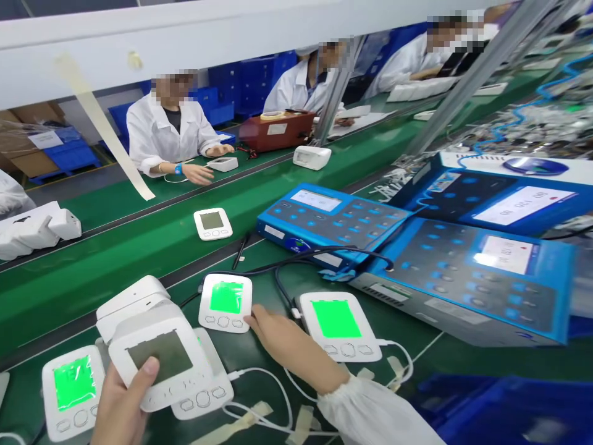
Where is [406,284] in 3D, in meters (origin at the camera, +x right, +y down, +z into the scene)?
(0.155, 0.131, 0.427)

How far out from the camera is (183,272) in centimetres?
41.4

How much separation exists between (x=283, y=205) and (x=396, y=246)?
0.751ft

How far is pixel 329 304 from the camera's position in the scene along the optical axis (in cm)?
41.1

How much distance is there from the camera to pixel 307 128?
3.353 ft

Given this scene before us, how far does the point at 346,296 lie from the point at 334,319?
2.25 inches

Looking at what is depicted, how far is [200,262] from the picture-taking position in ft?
1.468

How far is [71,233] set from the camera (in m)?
0.379

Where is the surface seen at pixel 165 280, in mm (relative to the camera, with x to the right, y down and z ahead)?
(-278, 184, 386)

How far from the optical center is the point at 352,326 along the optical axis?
407mm

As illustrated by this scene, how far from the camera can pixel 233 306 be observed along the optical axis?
36.2 centimetres

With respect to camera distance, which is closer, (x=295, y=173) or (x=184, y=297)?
(x=184, y=297)

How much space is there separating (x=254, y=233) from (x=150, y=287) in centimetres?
32.3

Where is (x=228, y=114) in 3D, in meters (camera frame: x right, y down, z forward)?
(-1.055, -2.463, 3.328)

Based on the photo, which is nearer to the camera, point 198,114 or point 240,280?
point 240,280

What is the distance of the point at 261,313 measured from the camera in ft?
1.146

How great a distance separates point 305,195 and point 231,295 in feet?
1.168

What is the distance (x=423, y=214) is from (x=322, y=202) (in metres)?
0.194

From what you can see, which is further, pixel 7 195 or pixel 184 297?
pixel 7 195

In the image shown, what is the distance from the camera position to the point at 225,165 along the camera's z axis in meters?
0.815

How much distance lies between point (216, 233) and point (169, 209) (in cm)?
25.0
